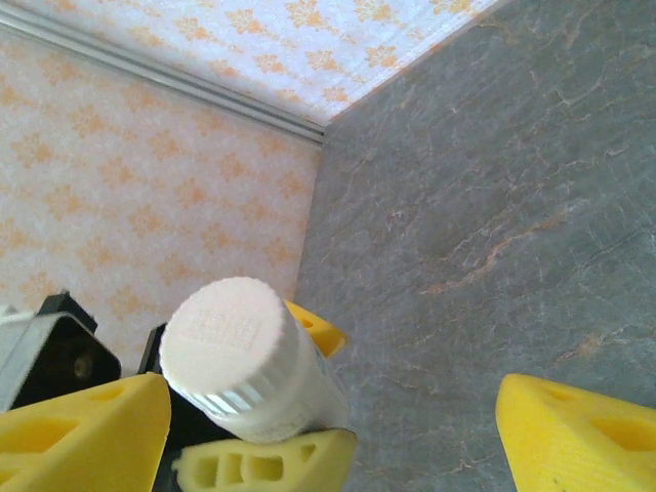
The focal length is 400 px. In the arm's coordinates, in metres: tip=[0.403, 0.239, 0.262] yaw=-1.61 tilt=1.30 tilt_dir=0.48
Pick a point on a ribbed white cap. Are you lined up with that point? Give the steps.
Ribbed white cap: at (229, 347)
Where the gripper would land if it went straight down: right of the image
Gap right in the image ≈ -0.033 m
Gap up in the image ≈ 0.017 m
Image right, in the arm's axes = (cos(yaw), sin(yaw)) = (cos(-1.61), sin(-1.61)) = (-0.039, -0.999)
Image up, in the arm's axes = (-sin(yaw), cos(yaw)) = (0.999, -0.039)
Move = gap right × image right + gap up × image up = -0.033 × (-0.039, -0.999) + 0.017 × (0.999, -0.039) = (0.018, 0.032) m
Goal = tip + move = (0.403, 0.239) + (0.018, 0.032) = (0.421, 0.271) m
Length of the move = √(0.018² + 0.032²) = 0.037 m
Lined up (within 0.02 m)? 0.037 ≥ 0.02, so no
